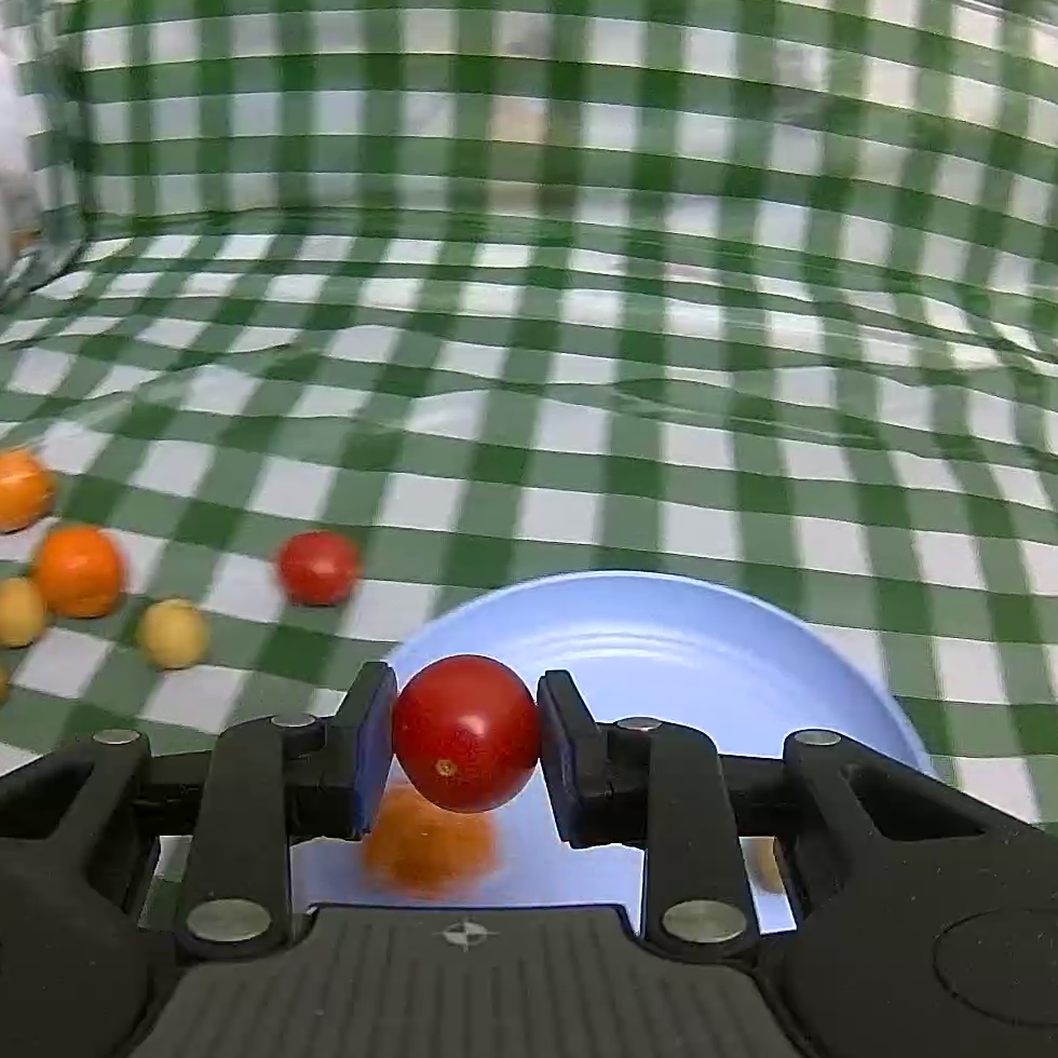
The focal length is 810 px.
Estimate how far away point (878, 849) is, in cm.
6.2
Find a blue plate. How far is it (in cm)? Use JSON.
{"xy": [647, 625], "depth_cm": 29.2}
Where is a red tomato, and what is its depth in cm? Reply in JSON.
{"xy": [463, 733], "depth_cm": 12.8}
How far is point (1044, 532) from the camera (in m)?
0.337
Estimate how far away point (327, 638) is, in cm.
31.0
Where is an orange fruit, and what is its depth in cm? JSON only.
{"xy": [428, 841], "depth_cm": 22.0}
